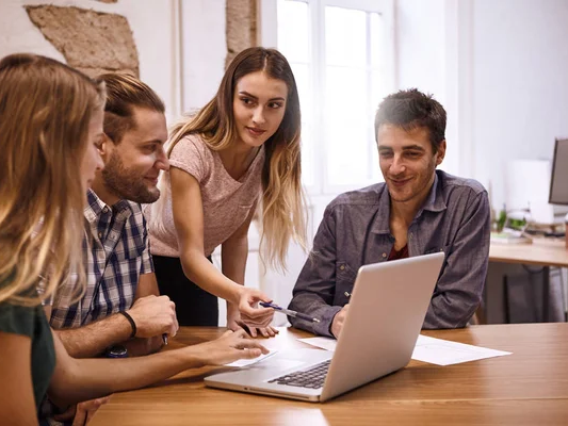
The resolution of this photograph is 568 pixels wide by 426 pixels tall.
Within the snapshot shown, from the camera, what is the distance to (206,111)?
7.72 ft

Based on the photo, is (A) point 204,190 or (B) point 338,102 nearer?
(A) point 204,190

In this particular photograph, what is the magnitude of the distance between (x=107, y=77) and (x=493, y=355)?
1.14 m

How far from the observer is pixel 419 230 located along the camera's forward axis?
226 centimetres

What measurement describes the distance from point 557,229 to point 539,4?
1689 mm

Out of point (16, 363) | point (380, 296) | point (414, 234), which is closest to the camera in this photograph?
point (16, 363)

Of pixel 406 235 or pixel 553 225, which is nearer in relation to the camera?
pixel 406 235

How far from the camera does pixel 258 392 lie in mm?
1437

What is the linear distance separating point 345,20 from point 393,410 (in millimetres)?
3857

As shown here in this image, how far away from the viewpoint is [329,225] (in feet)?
7.73

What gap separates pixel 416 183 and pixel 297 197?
38 cm

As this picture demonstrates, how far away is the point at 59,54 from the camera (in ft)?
11.0

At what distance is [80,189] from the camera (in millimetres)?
1273

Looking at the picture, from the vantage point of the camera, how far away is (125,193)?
6.20 feet

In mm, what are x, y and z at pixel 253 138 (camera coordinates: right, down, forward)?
(-89, -212, 2243)

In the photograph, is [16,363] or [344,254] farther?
[344,254]

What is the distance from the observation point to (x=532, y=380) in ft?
4.99

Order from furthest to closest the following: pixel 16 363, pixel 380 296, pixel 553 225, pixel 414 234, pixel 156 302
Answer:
pixel 553 225, pixel 414 234, pixel 156 302, pixel 380 296, pixel 16 363

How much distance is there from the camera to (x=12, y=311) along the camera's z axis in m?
1.12

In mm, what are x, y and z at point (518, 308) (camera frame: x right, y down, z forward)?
(1444, 588, 4847)

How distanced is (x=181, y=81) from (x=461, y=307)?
213 centimetres

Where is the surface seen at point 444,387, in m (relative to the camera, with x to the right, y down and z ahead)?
(0.30, 0.33, 1.48)

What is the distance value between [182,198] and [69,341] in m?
0.67
